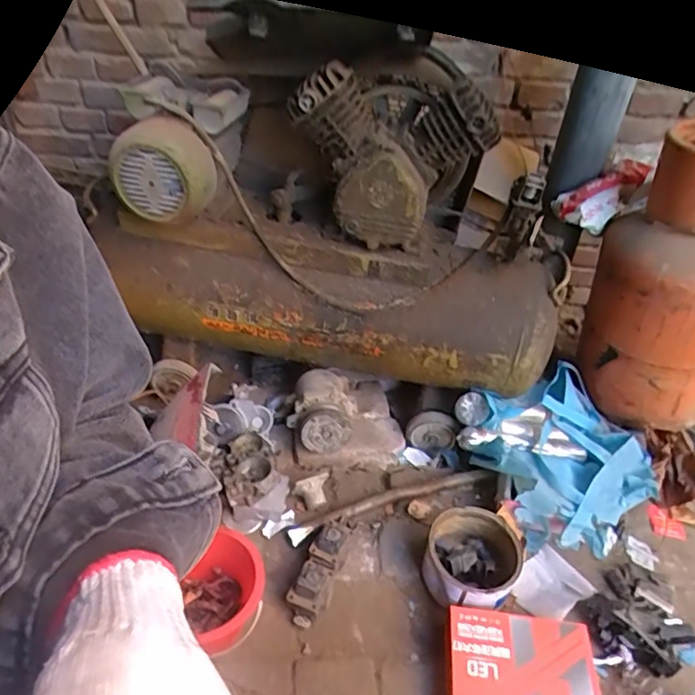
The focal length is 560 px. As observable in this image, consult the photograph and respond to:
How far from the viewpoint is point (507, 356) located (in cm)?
104.2

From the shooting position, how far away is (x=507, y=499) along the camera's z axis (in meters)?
1.020

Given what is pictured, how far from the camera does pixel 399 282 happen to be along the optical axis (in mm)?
1006

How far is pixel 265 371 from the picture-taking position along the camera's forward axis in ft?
4.157

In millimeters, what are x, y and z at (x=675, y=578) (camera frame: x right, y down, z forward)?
(582, 410, 997)

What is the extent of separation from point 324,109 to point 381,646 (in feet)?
2.707

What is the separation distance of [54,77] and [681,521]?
64.34 inches

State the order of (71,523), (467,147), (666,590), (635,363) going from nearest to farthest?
1. (71,523)
2. (467,147)
3. (666,590)
4. (635,363)

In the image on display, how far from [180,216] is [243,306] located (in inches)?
7.81

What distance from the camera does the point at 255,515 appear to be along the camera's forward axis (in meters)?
1.016

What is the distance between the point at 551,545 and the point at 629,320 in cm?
45.9

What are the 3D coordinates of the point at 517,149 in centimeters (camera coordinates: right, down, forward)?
(33.6, -39.1, 111.0)

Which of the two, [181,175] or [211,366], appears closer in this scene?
[181,175]

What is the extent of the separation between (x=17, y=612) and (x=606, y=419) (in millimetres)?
1215

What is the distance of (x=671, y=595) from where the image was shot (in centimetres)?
95.1

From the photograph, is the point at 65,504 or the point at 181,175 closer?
the point at 65,504

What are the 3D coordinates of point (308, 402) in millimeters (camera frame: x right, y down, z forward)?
(-77, 109, 1109)

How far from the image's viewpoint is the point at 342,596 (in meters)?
0.925

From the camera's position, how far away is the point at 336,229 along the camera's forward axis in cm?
98.7

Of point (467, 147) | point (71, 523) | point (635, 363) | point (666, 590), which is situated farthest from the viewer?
point (635, 363)

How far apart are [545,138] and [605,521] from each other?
729 mm

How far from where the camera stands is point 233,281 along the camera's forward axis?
1.014 m
